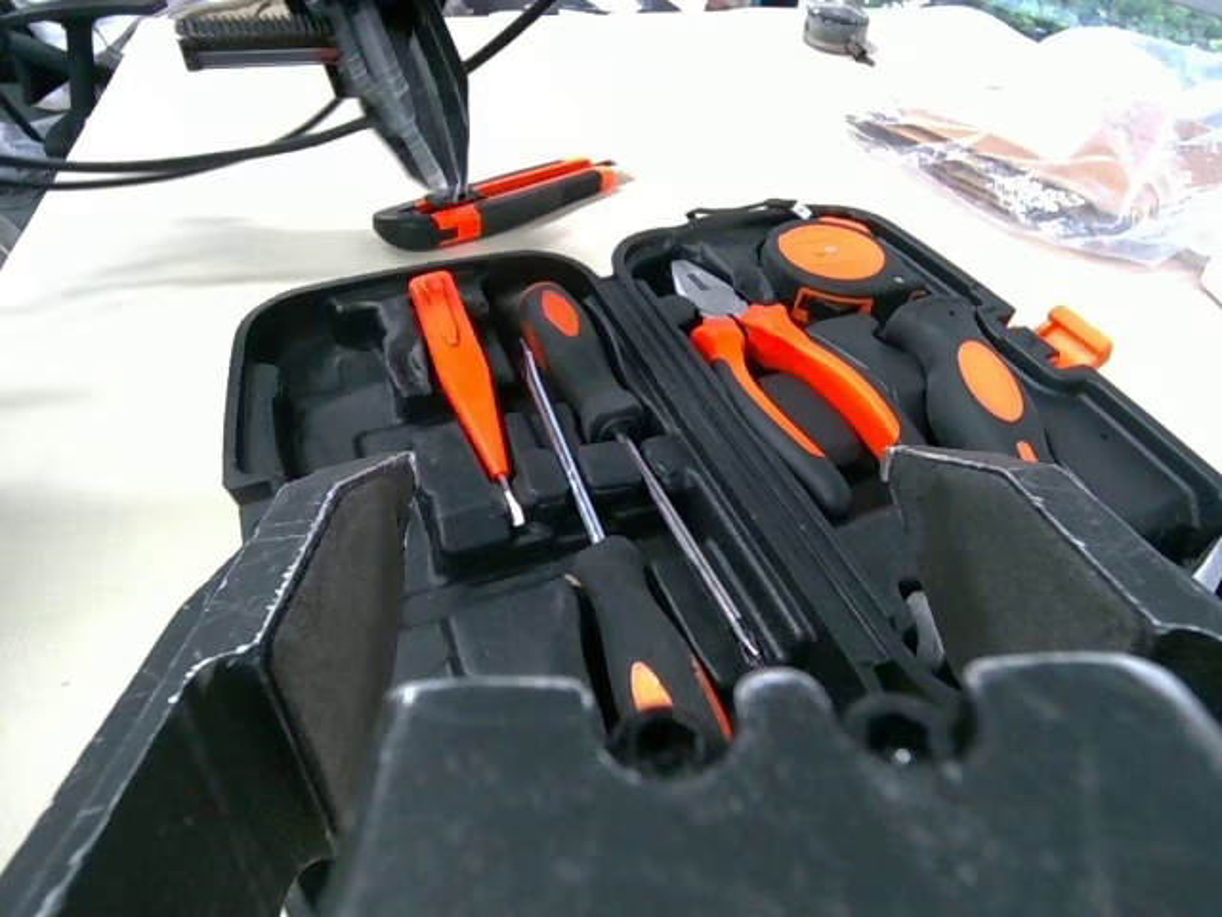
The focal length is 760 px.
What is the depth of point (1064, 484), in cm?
7.2
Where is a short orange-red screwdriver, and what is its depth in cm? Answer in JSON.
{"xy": [459, 373], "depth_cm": 26.8}
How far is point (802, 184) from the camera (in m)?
0.480
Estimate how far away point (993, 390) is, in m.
0.255
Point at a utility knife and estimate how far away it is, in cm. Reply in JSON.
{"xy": [499, 199], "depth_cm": 39.2}
